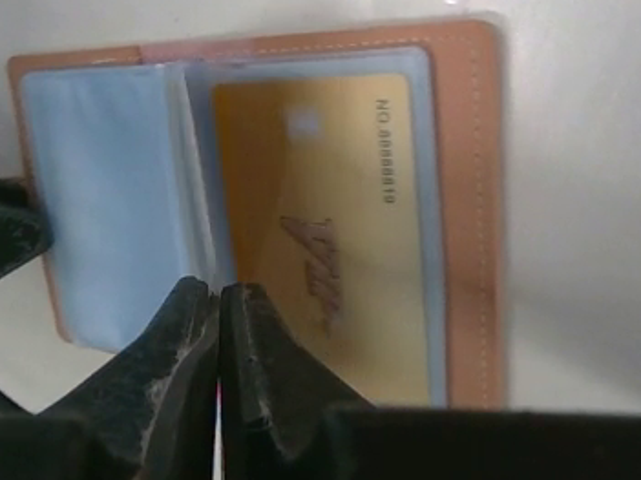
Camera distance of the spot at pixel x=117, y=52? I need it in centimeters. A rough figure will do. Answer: roughly 20 cm
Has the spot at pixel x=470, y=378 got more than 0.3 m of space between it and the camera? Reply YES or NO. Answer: NO
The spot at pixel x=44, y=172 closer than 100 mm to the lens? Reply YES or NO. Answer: NO
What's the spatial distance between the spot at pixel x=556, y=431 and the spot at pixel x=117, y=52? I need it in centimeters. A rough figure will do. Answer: roughly 19 cm
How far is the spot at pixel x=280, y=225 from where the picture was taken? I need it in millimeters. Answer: roughly 192 mm
